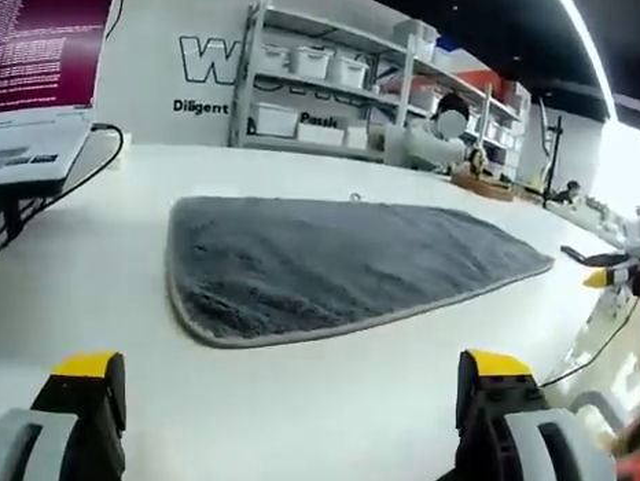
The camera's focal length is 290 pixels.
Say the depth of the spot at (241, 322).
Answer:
213 mm.
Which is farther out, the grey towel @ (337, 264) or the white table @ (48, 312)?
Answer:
The grey towel.
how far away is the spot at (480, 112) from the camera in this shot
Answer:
3395 mm.
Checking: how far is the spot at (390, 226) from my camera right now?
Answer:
499 mm.
